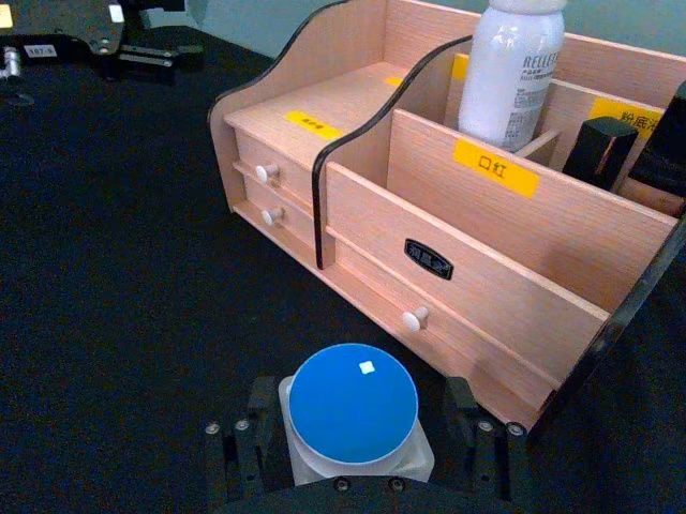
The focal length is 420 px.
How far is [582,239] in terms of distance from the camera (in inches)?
8.22

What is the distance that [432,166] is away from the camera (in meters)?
0.26

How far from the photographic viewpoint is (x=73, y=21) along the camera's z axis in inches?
11.90

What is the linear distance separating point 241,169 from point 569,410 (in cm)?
26.8

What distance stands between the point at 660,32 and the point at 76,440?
467mm

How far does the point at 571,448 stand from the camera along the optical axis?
0.21 m

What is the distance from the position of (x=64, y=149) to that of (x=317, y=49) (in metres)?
0.29

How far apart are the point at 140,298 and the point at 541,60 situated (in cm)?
27.9

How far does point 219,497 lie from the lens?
0.372 feet

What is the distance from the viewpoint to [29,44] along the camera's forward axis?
0.29 metres

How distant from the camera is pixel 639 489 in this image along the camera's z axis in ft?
0.65

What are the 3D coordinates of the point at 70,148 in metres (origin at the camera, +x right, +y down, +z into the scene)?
(-0.280, -0.114, 0.435)

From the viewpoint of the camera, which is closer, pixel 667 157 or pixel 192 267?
pixel 667 157

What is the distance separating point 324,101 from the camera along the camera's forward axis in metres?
0.32

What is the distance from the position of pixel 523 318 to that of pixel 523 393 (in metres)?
0.06

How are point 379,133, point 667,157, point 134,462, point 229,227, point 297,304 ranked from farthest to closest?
point 229,227, point 297,304, point 379,133, point 134,462, point 667,157

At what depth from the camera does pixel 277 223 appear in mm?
333

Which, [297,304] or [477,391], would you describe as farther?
[297,304]

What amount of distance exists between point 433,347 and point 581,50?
211 mm

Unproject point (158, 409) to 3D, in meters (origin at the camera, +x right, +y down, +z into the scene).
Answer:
(-0.100, 0.084, 0.230)

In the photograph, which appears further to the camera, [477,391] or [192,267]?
[192,267]

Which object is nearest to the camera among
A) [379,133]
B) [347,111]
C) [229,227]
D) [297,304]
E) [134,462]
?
[134,462]

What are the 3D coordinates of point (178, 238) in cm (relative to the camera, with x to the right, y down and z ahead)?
(-12.8, -1.5, 33.4)
